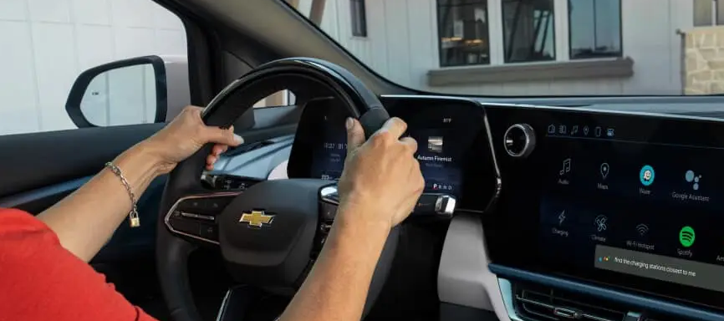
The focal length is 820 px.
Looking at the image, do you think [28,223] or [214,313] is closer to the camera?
[28,223]

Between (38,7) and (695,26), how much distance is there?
889cm

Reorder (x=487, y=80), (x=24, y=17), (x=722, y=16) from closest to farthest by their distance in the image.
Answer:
(x=24, y=17)
(x=722, y=16)
(x=487, y=80)

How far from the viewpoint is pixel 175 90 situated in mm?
2197

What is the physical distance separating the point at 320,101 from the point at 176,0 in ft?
1.32

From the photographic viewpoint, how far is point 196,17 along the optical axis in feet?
6.36

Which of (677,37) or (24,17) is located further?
(677,37)

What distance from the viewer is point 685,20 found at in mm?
11085

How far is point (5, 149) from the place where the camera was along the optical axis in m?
1.83

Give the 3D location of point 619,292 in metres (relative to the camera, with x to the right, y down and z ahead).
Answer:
(0.42, 0.22, 1.35)

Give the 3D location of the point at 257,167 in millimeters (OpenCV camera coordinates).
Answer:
(-236, 16, 1842)

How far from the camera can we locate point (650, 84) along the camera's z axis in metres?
10.9

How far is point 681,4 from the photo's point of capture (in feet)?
36.7

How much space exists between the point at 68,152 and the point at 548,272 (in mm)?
1172

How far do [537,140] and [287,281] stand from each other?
51 centimetres

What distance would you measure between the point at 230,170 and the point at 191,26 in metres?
0.49

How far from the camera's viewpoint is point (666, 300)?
1.31 metres

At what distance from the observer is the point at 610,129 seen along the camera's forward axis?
1.38m

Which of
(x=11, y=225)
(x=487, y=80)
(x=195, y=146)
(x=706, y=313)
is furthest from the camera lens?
(x=487, y=80)

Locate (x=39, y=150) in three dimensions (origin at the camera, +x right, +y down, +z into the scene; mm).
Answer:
(-757, -25, 1898)

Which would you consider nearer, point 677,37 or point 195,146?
point 195,146

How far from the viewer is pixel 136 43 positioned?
2.36m

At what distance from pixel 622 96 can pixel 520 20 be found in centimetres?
1006
